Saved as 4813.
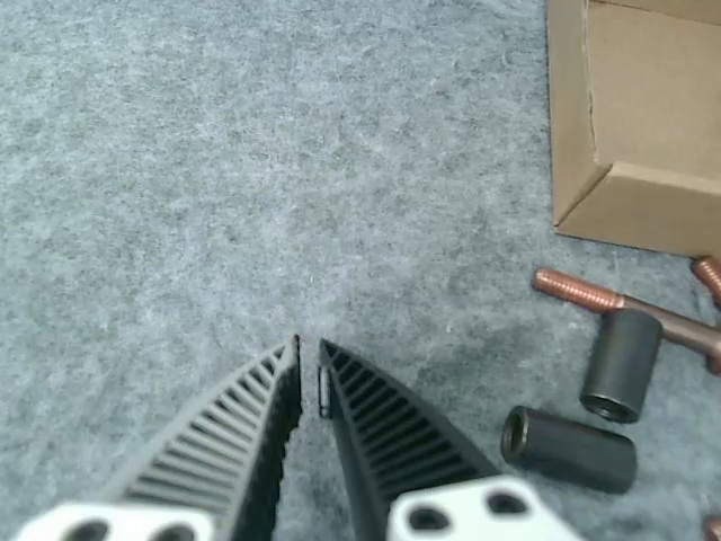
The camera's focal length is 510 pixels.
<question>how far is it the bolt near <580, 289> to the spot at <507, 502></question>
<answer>Around 13.3 cm.</answer>
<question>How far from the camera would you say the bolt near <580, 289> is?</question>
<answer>Around 19.0 cm.</answer>
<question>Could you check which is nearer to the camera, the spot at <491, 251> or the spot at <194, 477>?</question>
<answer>The spot at <194, 477>.</answer>
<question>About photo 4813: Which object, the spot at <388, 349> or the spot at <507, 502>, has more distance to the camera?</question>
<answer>The spot at <388, 349>.</answer>
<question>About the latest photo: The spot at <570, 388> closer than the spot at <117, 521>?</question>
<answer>No.</answer>
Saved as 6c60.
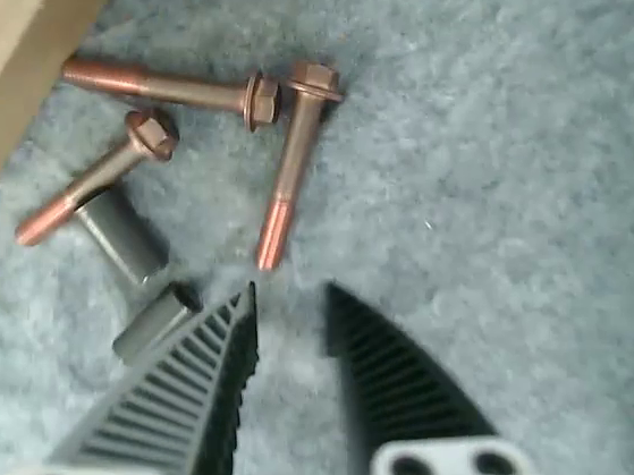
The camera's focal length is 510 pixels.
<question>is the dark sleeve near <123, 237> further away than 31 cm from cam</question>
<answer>No.</answer>
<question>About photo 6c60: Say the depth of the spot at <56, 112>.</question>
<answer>Around 17.3 cm.</answer>
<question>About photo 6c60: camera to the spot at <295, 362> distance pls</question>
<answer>Around 19.3 cm.</answer>
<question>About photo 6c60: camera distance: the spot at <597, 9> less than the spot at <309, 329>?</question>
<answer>Yes.</answer>
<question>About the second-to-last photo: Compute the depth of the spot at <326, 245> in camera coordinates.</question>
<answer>Around 20.2 cm.</answer>
